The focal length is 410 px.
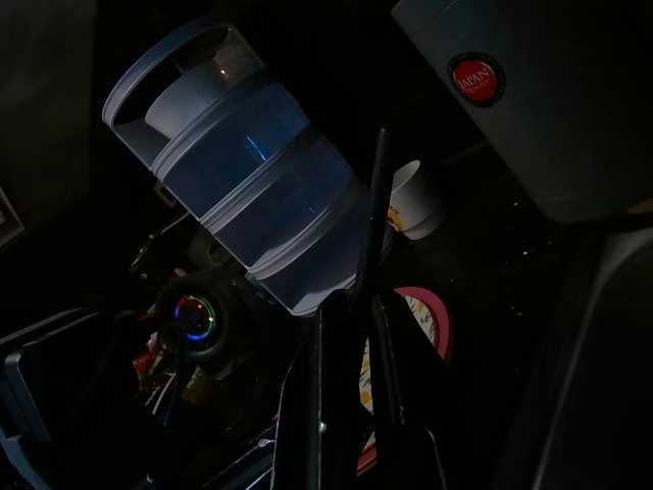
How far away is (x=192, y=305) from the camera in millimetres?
694

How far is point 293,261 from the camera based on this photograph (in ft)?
1.92

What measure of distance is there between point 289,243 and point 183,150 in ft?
0.61

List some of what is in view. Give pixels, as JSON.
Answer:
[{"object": "rod", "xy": [371, 209]}]

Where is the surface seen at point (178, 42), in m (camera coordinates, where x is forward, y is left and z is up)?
(0.492, 0.178, 0.232)

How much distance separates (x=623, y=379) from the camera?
26.8 centimetres

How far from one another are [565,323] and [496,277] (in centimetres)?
8.2

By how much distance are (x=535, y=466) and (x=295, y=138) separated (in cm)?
46.8

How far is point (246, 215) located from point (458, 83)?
1.139 feet

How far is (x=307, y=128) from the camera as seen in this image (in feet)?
1.96

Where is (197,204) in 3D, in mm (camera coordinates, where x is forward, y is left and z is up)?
(583, 184, 44)

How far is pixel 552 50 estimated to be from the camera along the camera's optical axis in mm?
285

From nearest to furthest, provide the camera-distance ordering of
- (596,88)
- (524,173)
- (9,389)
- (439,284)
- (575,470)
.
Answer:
1. (9,389)
2. (575,470)
3. (596,88)
4. (524,173)
5. (439,284)

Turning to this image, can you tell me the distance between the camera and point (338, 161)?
62.6 cm

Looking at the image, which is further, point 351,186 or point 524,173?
point 351,186

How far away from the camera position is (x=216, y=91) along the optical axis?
1.751ft

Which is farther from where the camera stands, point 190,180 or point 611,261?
point 190,180

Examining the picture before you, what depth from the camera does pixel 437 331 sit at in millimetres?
335
